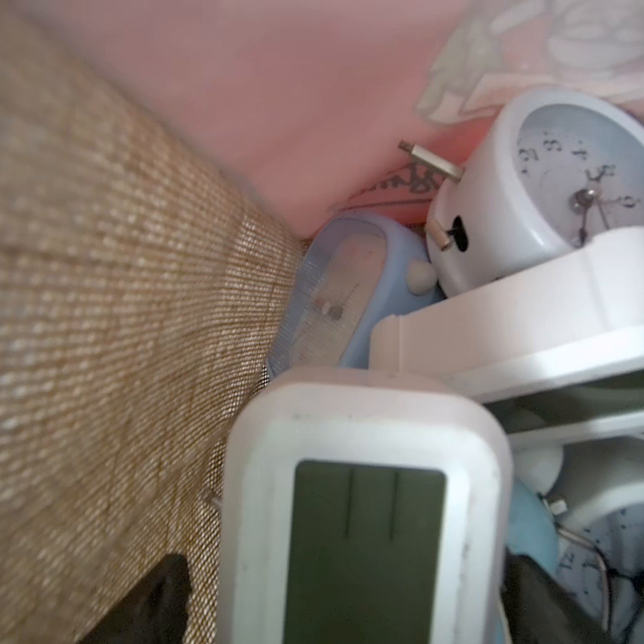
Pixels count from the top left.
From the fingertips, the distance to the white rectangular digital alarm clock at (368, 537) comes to 1.2 in.
